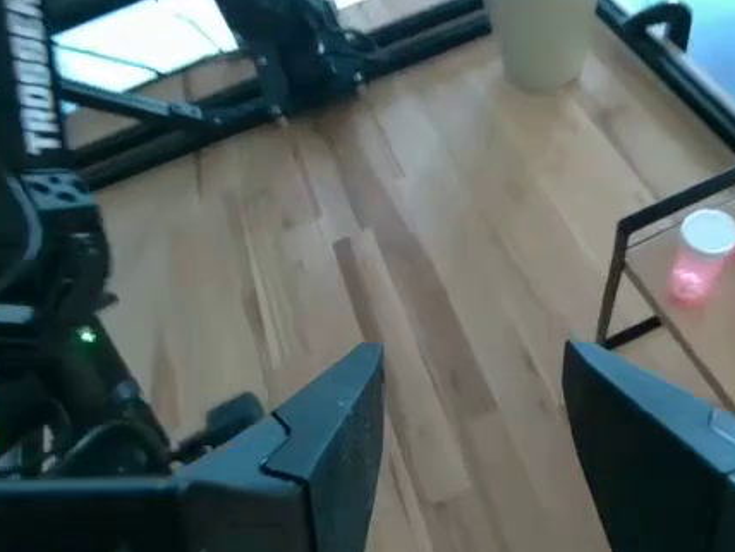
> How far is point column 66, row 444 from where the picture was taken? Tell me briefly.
About 30.1 cm from the camera.
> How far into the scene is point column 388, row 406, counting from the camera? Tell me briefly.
About 47.9 cm.
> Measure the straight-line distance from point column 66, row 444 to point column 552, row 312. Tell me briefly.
Straight line: 36.9 cm.
